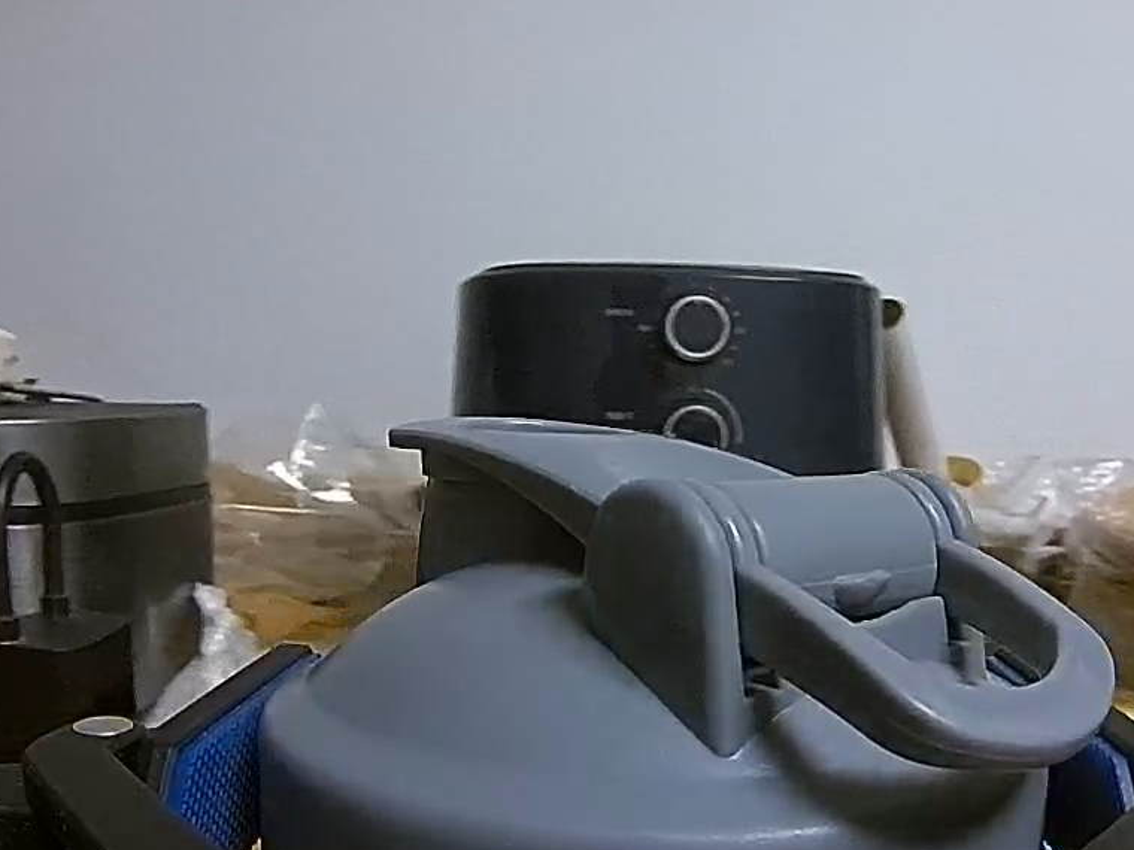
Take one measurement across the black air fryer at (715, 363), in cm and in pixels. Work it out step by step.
Real size ≈ 25.3 cm
Edge pixels: (455, 341), (885, 379)
Apparent size = √((885 - 455)² + (379 - 341)²) = 432 px
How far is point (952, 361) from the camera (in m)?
1.099
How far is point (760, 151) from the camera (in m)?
1.075
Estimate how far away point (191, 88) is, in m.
1.003
